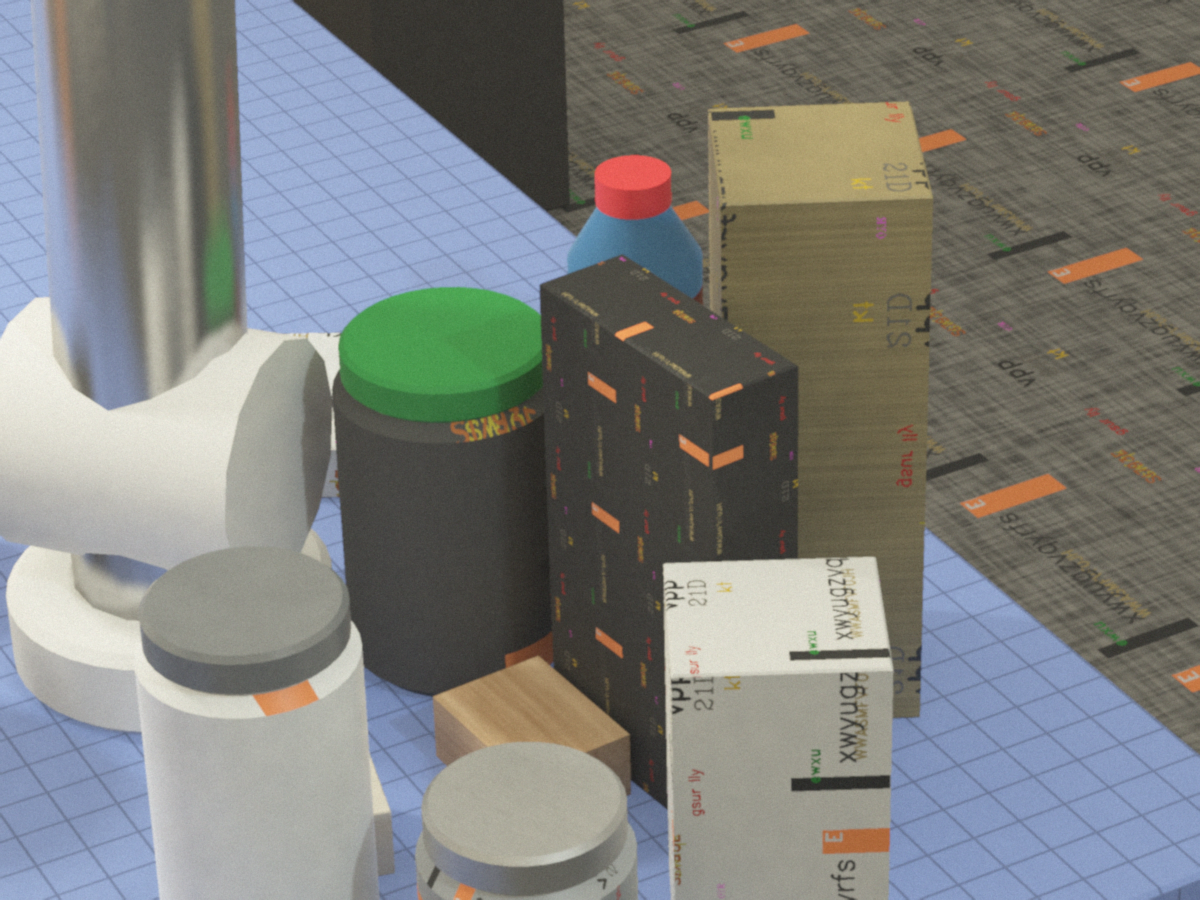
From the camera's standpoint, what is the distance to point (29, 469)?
1323 mm

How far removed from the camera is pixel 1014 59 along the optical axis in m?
3.421

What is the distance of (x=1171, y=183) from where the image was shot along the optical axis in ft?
10.500

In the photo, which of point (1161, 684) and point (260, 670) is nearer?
point (260, 670)

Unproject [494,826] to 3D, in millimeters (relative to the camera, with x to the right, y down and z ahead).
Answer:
(-33, 116, 1143)

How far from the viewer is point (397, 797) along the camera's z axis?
1316mm

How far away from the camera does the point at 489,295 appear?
135.4 centimetres

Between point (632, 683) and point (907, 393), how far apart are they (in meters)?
0.140

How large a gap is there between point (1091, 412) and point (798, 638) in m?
1.732

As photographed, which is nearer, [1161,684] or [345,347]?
[345,347]

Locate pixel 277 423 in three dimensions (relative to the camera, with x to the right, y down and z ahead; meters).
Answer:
(-0.116, -0.010, 1.330)

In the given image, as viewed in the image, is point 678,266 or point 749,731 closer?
point 749,731

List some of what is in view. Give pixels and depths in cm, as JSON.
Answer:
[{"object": "jar", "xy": [526, 828], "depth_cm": 114.2}]

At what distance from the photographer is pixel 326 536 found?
4.808ft

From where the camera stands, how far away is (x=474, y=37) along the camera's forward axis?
3.061 meters

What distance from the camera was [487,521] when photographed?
1324 millimetres

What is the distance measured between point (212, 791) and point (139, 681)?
4.1 cm

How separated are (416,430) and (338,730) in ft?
0.584
